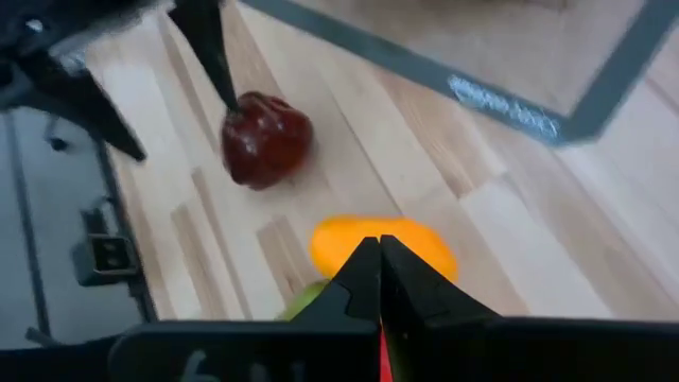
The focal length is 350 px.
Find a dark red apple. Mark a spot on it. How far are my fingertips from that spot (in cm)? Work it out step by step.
Where the fingertips would meet: pixel (374, 252), depth ≈ 10.9 cm
Dark red apple: pixel (267, 131), depth ≈ 27.3 cm
Forward = object depth − fingertip depth = 27.3 − 10.9 = 16.4 cm
Right of the fingertips ≈ -6.8 cm
Down from the fingertips ≈ -6.8 cm
Straight-line distance = √(forward² + right² + down²) = √(16.4² + (-6.8)² + (-6.8)²) = 19.0 cm
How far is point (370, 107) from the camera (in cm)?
32.1
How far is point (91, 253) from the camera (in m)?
0.335
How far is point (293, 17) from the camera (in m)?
0.374
